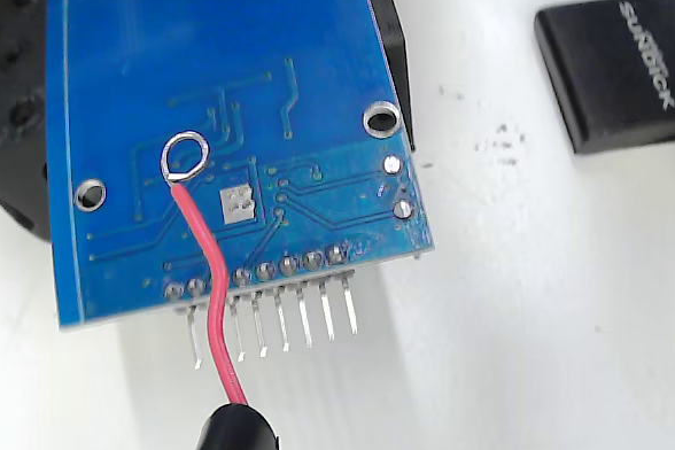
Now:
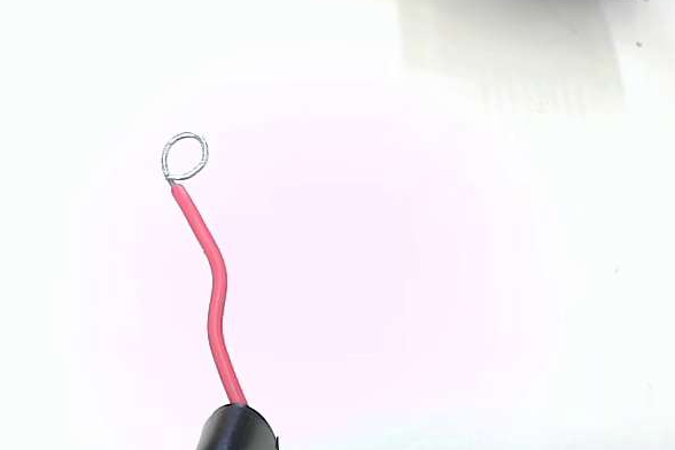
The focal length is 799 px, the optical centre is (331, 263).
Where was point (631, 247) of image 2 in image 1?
out of view
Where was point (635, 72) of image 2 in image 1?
[413, 302]
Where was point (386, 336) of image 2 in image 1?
out of view
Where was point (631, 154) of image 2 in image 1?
[412, 441]
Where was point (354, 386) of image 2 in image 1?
out of view
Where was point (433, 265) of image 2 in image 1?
out of view
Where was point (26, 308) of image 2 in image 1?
out of view
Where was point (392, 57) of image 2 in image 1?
[109, 372]
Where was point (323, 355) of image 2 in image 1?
out of view
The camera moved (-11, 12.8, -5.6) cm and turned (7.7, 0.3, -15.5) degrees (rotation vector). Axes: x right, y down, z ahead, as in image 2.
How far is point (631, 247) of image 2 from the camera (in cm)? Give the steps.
In image 1: out of view, so can't triangulate
Estimated depth ~ 26.0 cm
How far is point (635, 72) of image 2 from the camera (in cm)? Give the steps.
In image 1: (413, 302)
Lens distortion: too large to triangulate
Estimated depth ~ 29.4 cm
